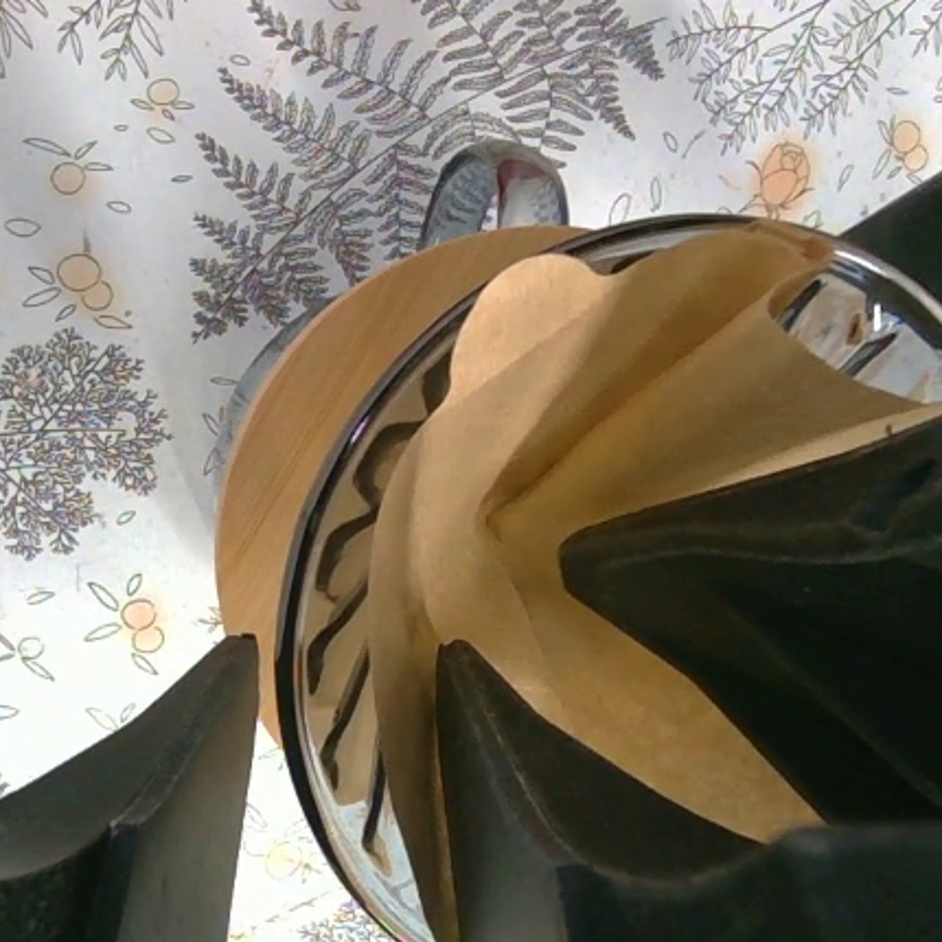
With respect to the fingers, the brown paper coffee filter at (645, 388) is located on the right.
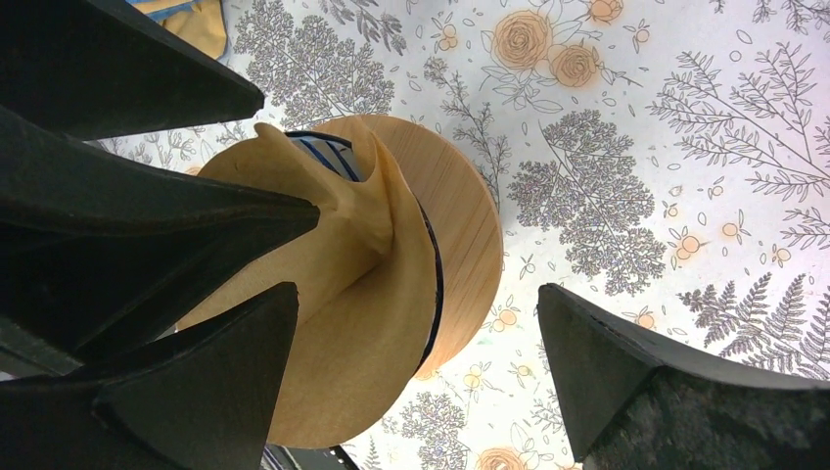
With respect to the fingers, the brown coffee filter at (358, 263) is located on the left.
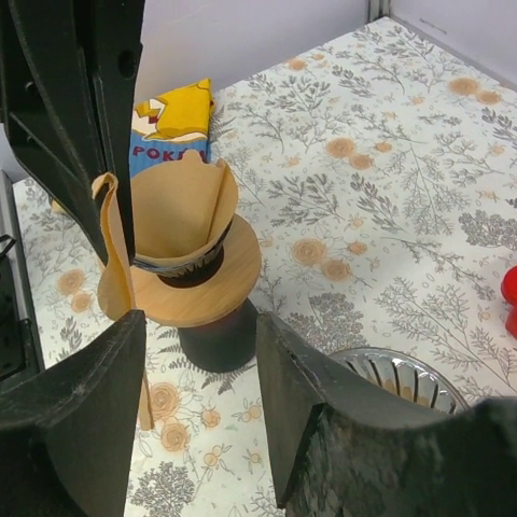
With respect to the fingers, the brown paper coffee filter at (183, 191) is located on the left.
